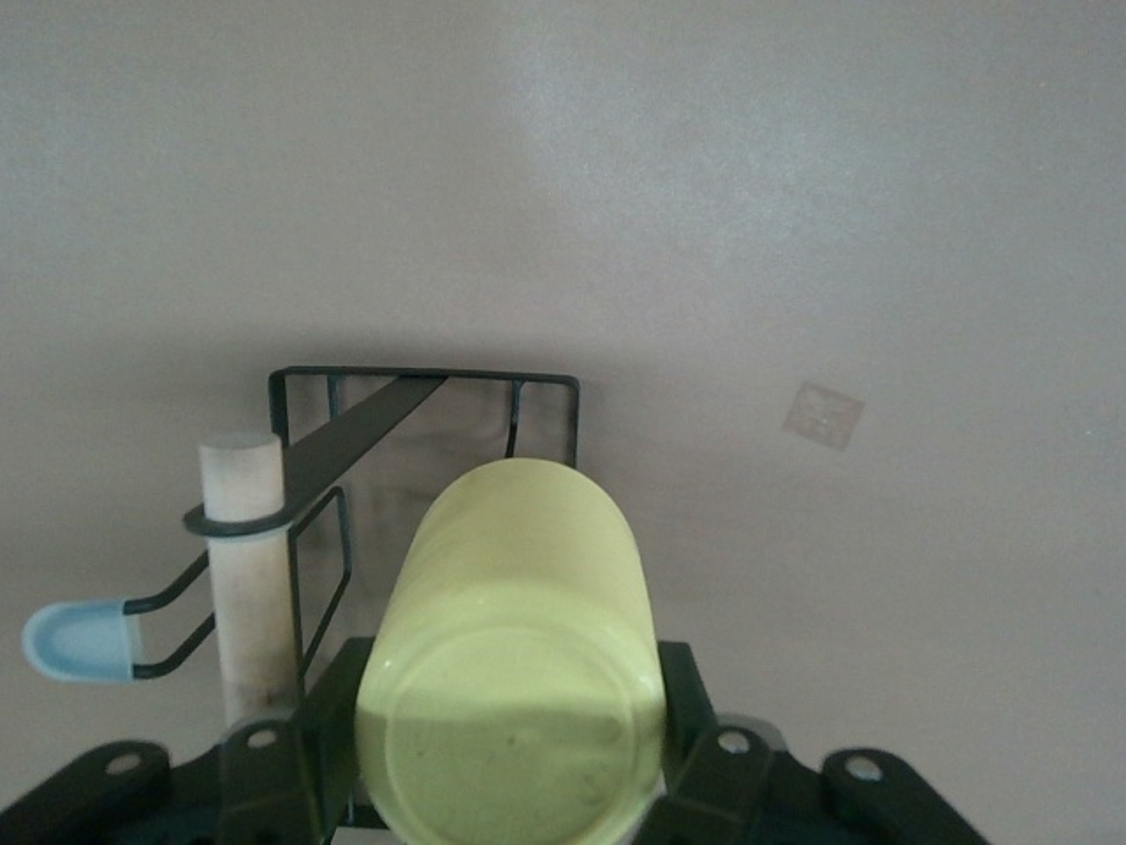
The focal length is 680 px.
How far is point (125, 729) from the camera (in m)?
0.34
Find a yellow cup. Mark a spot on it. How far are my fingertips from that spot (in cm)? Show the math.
Where the fingertips would meet: pixel (522, 673), depth ~ 16.4 cm
Yellow cup: pixel (511, 705), depth ~ 11.9 cm
Ahead = object depth - fingertip depth = 11.9 - 16.4 = -4.5 cm
Right of the fingertips ~ 0.1 cm
Down from the fingertips ~ -1.1 cm
Distance = sqrt(ahead**2 + right**2 + down**2) = sqrt((-4.5)**2 + 0.1**2 + (-1.1)**2) = 4.6 cm
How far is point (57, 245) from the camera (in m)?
0.28
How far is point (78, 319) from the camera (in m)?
0.29
